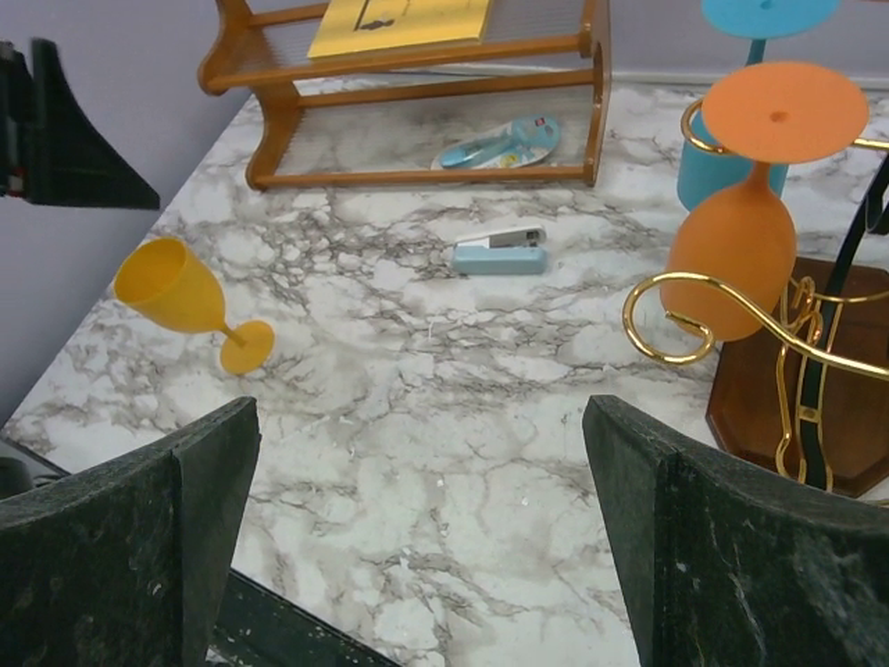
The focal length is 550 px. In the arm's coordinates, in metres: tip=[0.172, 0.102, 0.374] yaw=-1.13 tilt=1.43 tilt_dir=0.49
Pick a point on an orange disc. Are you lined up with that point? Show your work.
Orange disc: pixel (773, 111)
Spot straight below the gripper: (563, 576)
Error right in the image ≈ 0.158 m
Error up in the image ≈ 0.178 m
Image right, in the arm's axes = (cos(yaw), sin(yaw)) = (cos(-1.13), sin(-1.13)) = (0.427, -0.904)
Image up, in the arm's axes = (-sin(yaw), cos(yaw)) = (0.904, 0.427)
Move = error right × image right + error up × image up = 0.158 × (0.427, -0.904) + 0.178 × (0.904, 0.427) = (0.228, -0.067) m
Target = tip + move = (0.172, 0.102) + (0.228, -0.067) = (0.400, 0.035) m
Length of the move = √(0.228² + (-0.067)²) = 0.238 m
Lined up (within 0.02 m)? 0.238 ≥ 0.02, so no
